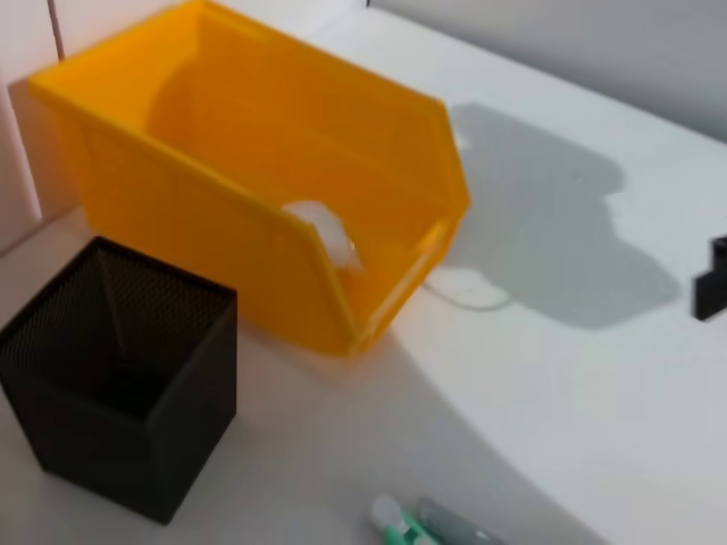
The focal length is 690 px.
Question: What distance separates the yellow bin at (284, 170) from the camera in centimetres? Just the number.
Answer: 49.4

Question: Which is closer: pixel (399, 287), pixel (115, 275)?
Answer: pixel (115, 275)

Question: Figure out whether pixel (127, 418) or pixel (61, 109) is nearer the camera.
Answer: pixel (127, 418)

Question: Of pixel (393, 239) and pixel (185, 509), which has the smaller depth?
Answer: pixel (185, 509)

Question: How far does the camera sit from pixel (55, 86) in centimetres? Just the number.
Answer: 37.3

